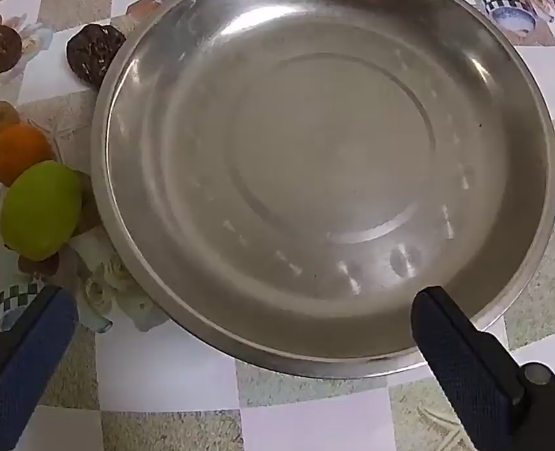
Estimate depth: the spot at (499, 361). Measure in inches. 3.0
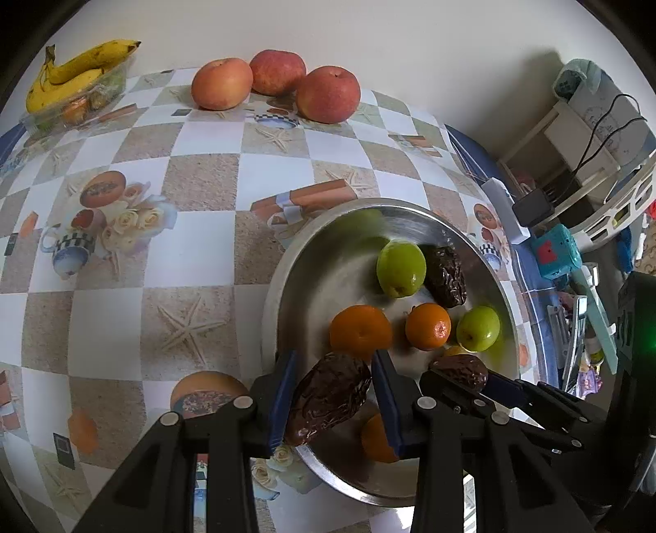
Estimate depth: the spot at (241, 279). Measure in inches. 6.4
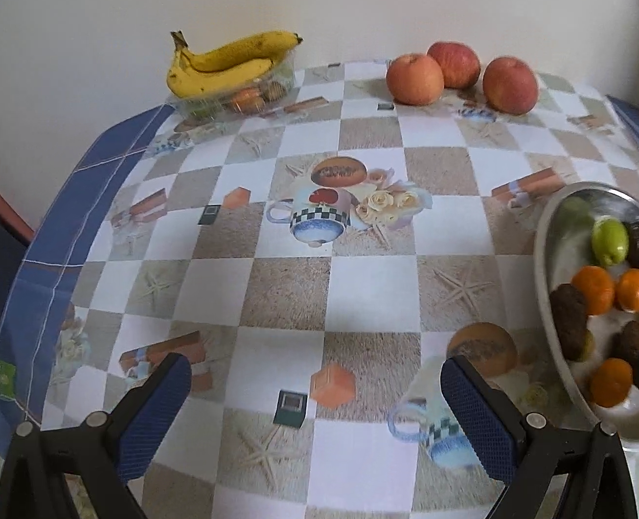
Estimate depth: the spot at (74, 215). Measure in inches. 14.6
